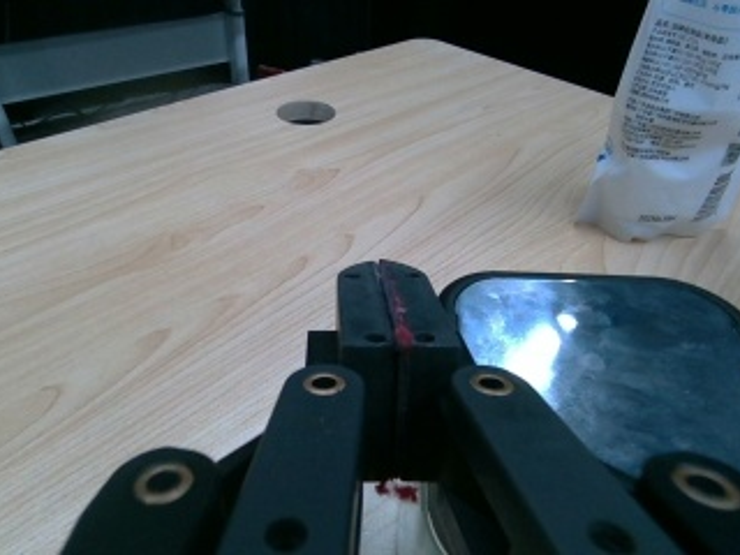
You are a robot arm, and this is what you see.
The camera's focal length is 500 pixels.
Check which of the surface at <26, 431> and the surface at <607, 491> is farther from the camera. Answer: the surface at <26, 431>
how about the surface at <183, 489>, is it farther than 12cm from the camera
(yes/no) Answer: no
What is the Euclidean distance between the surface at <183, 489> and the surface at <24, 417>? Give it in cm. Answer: 17.8cm
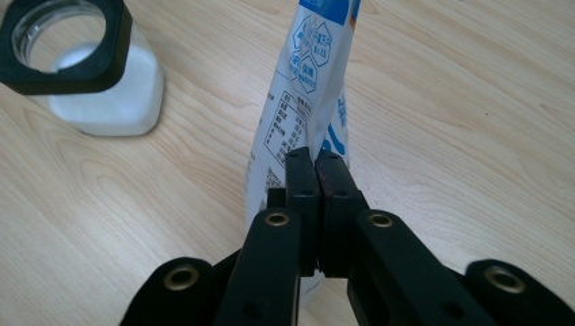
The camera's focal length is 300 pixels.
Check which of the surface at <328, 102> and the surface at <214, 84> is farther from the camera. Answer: the surface at <214, 84>
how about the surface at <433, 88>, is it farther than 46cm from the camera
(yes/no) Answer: no
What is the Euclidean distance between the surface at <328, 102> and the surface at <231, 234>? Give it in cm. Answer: 14.7cm
